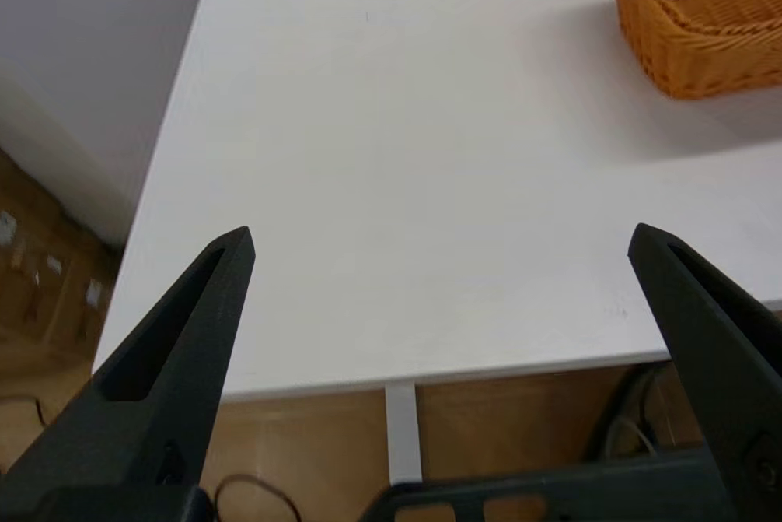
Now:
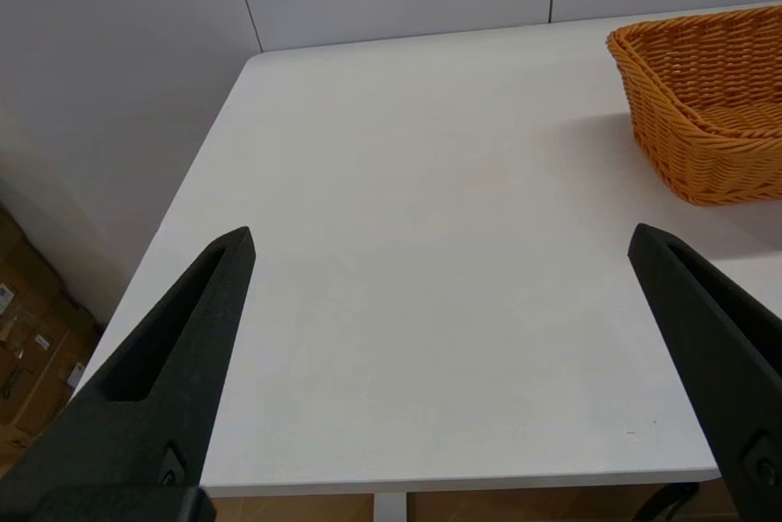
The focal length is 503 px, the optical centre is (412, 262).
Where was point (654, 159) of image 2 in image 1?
[637, 53]
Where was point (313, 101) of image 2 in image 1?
[288, 6]
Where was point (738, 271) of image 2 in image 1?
[712, 167]
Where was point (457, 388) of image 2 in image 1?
[449, 294]
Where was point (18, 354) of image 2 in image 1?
[34, 277]
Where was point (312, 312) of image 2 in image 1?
[311, 232]
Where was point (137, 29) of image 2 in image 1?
out of view
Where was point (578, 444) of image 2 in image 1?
[556, 337]
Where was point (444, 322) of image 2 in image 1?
[434, 234]
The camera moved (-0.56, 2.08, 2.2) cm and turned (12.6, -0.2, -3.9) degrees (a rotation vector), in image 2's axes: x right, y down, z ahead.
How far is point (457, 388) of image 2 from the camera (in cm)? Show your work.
Same point in image 1: (449, 294)
Lens distortion: small
With the camera's turn undone = (449, 294) rotated by (-12.6, 0.2, 3.9) degrees = (446, 411)
Parallax in y = 411 - 388 = 23 px
Pixels from centre = 411 - 262 = 149 px
Depth = (focal length * move down - pixels from centre * move ahead) / parallax = (503 * 2.08 - 149 * 2.2) / 23 = (1046.24 - 327.8) / 23 = 718.44 / 23 = 31.2 cm
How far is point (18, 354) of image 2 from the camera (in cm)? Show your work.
Same point in image 1: (34, 277)
Lens distortion: small
With the camera's turn undone = (34, 277) rotated by (-12.6, 0.2, 3.9) degrees = (23, 363)
Parallax in y = 363 - 354 = 9 px, too small to triangulate
Depth ≈ 96.6 cm
